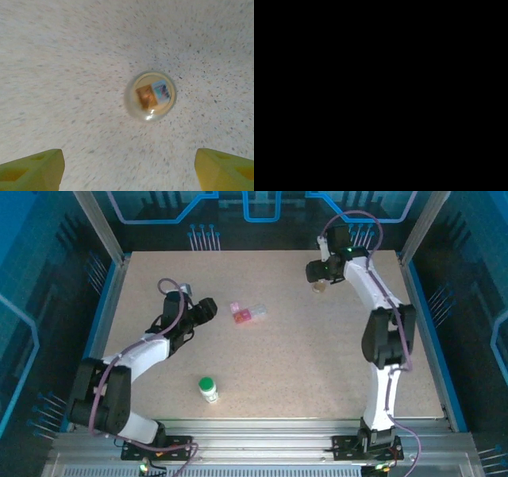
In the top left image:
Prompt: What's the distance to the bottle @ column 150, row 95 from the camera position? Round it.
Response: About 24 centimeters from the camera.

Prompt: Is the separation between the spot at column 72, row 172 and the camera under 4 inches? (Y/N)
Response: N.

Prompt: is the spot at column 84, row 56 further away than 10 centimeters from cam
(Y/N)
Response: Y.

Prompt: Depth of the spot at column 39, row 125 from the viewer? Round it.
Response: The spot at column 39, row 125 sits about 23 centimeters away.

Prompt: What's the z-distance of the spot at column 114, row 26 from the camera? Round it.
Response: The spot at column 114, row 26 sits about 25 centimeters away.

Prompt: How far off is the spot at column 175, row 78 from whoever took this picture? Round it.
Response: Approximately 24 centimeters.

